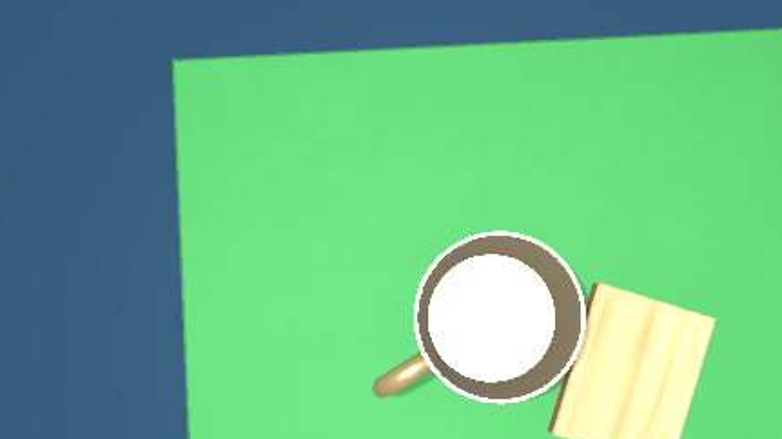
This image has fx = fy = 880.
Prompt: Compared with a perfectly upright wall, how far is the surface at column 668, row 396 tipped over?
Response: 90°

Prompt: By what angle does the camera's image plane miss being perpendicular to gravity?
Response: 8°

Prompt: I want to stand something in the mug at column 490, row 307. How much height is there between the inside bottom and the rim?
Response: 0.08 m

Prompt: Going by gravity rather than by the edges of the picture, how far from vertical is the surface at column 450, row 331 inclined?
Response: 90°

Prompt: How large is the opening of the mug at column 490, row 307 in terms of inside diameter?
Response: 0.07 m

